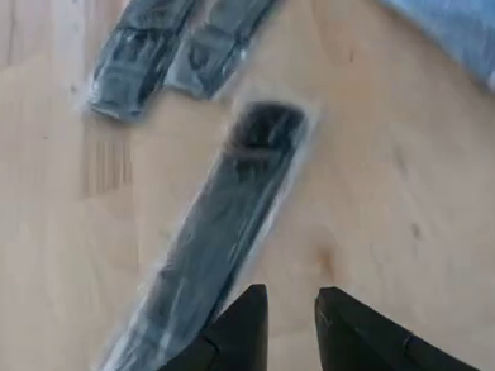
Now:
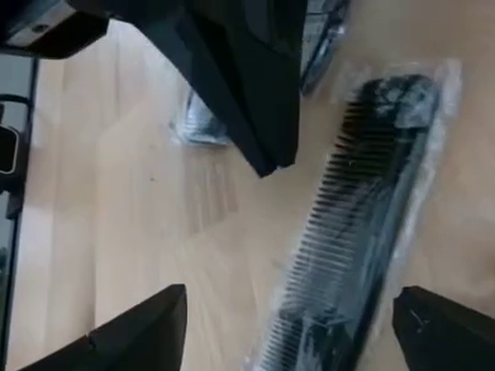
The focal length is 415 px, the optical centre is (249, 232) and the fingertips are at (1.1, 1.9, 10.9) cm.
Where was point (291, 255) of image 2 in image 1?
[176, 228]
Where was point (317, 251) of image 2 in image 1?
[198, 228]
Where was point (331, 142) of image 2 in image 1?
[223, 143]
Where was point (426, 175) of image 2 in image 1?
[287, 184]
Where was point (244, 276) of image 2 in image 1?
[132, 240]
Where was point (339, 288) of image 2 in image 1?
[212, 259]
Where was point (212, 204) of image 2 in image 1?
[107, 173]
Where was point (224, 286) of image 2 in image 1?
[111, 246]
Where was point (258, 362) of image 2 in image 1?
[137, 312]
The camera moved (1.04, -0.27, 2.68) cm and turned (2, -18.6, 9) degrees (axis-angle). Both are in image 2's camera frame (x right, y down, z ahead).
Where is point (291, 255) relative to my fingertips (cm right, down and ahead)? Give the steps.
Same point in image 1: (176, 228)
Lens distortion: small
Without the rotation = (176, 228) rotated by (-2, 18.6, -9) degrees = (313, 243)
Parallax in x = 313 − 291 = 22 px
Pixels from centre = 313 − 249 = 64 px
Depth = (focal length × move right − pixels from centre × move ahead) / parallax = (415 × 1.04 − 64 × 2.68) / 22 = (431.6 − 171.52) / 22 = 260.08 / 22 = 11.8 cm
Right of the camera = (x − centre x) × depth / focal length = (291 − 249) × 11.8 / 415 = 1.2 cm
Down from the camera = (y − centre y) × depth / focal length = (255 − 232) × 11.8 / 415 = 0.7 cm
From the fingertips = (right, down, depth) − fingertips = (1.2, 0.7, 11.8) − (1.1, 1.9, 10.9) = (0.1, -1.2, 0.9) cm
Would closing now pinch that exact spot? maybe
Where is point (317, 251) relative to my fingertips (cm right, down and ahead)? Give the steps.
Same point in image 1: (198, 228)
Lens distortion: small
Without the rotation = (198, 228) rotated by (-2, 18.6, -9) degrees = (335, 240)
Parallax in x = 335 − 317 = 18 px
Pixels from centre = 335 − 249 = 86 px
Depth = (focal length × move right − pixels from centre × move ahead) / parallax = (415 × 1.04 − 86 × 2.68) / 18 = (431.6 − 230.48) / 18 = 201.12 / 18 = 11.2 cm
Right of the camera = (x − centre x) × depth / focal length = (317 − 249) × 11.2 / 415 = 1.8 cm
Down from the camera = (y − centre y) × depth / focal length = (251 − 232) × 11.2 / 415 = 0.5 cm
From the fingertips = (right, down, depth) − fingertips = (1.8, 0.5, 11.2) − (1.1, 1.9, 10.9) = (0.7, -1.4, 0.3) cm
Would closing now pinch that exact spot? maybe
